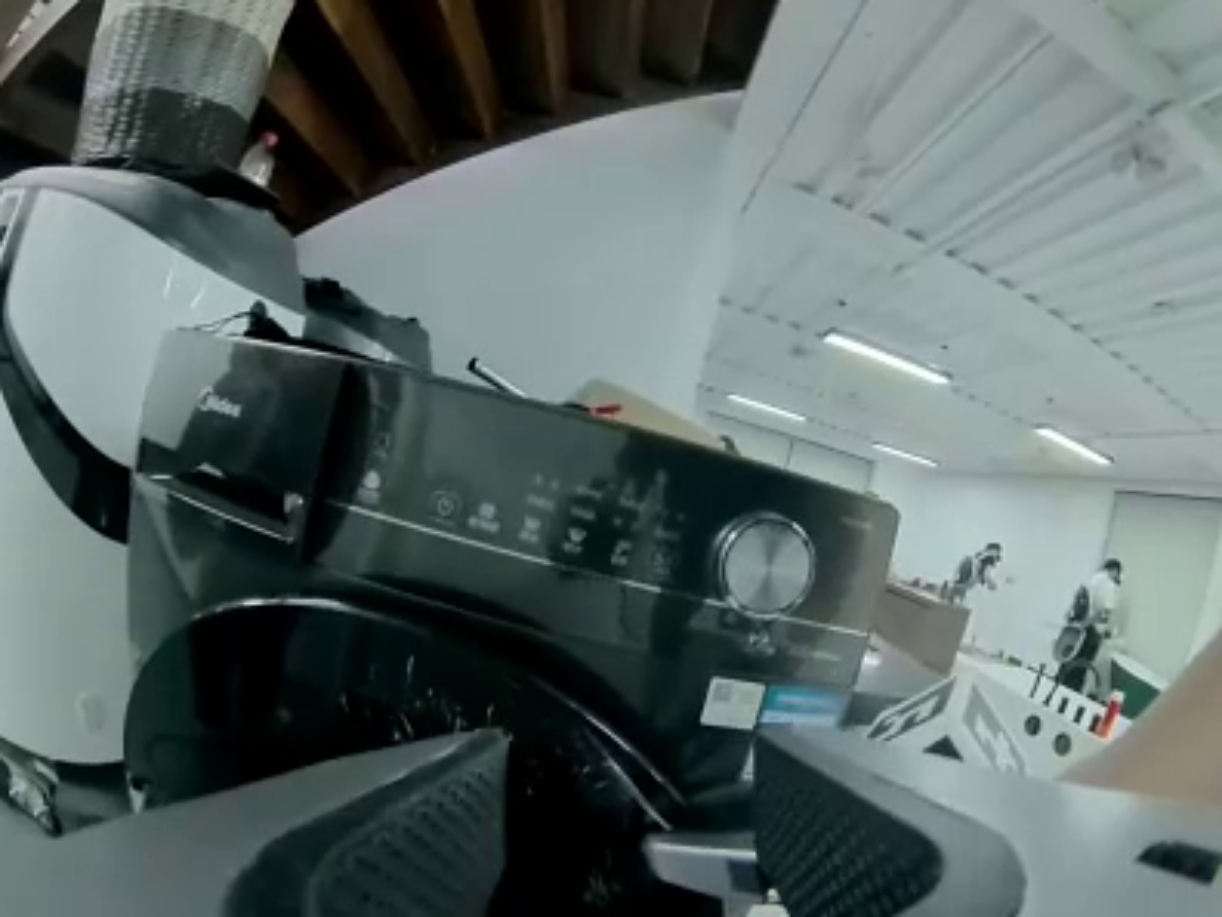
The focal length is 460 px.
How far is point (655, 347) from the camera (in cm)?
177.3
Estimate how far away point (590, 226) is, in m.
1.644
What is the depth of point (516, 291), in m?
1.645
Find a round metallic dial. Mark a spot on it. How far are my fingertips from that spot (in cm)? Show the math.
Where the fingertips would meet: at (665, 711), depth ≈ 11.0 cm
Round metallic dial: at (763, 566), depth ≈ 27.4 cm
Forward = object depth - fingertip depth = 27.4 - 11.0 = 16.4 cm
Right of the fingertips ≈ 7.1 cm
Down from the fingertips ≈ -1.2 cm
Total distance = sqrt(forward^2 + right^2 + down^2) = sqrt(16.4^2 + 7.1^2 + (-1.2)^2) = 17.9 cm
